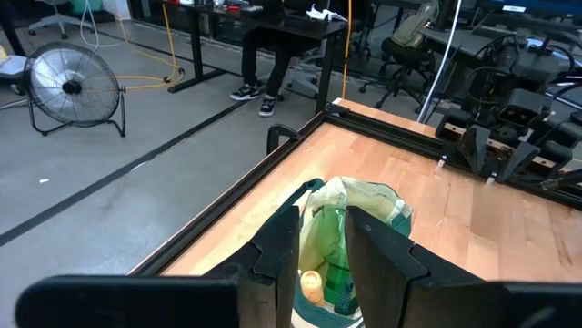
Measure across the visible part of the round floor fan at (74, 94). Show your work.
Real size ≈ 53.8 cm
Edges: (74, 125), (75, 45)
Size in the image = √((75 - 74)² + (125 - 45)²) = 80 px
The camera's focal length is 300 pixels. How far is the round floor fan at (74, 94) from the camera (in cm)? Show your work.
Depth = focal length × real size / size in the image = 300 × 53.8 / 80 = 201.8 cm
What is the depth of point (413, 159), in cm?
71.0
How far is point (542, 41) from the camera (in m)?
0.495
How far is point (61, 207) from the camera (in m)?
1.590
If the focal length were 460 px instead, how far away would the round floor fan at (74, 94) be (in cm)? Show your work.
Depth = focal length × real size / size in the image = 460 × 53.8 / 80 = 309.4 cm
